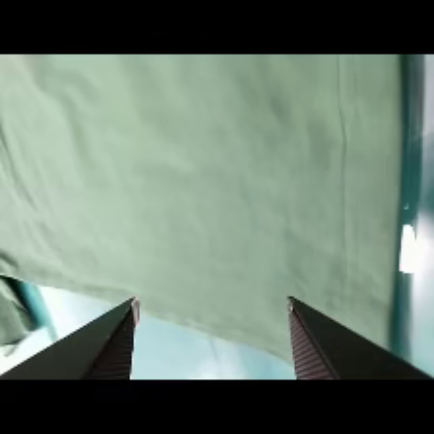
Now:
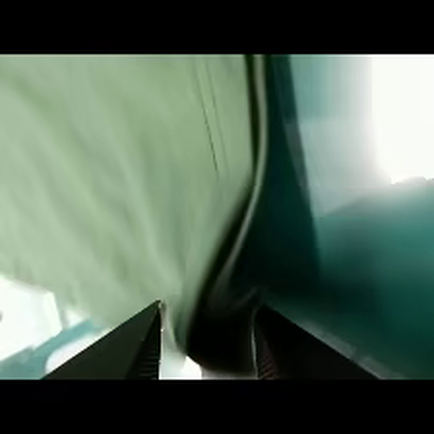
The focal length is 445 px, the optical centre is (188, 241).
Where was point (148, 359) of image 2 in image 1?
on the gripper
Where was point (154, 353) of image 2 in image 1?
on the gripper
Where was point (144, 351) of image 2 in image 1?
on the gripper
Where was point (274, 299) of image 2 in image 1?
moved
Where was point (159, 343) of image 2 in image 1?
on the gripper
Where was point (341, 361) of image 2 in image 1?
on the gripper
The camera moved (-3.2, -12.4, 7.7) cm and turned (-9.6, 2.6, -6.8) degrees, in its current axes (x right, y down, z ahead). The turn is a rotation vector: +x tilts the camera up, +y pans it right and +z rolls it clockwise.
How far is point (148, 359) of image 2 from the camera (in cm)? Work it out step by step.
In image 1: it moves with the camera, so can't triangulate
Estimated depth ≈ 13.1 cm
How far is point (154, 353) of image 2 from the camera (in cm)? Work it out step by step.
In image 1: it moves with the camera, so can't triangulate
Estimated depth ≈ 13.8 cm
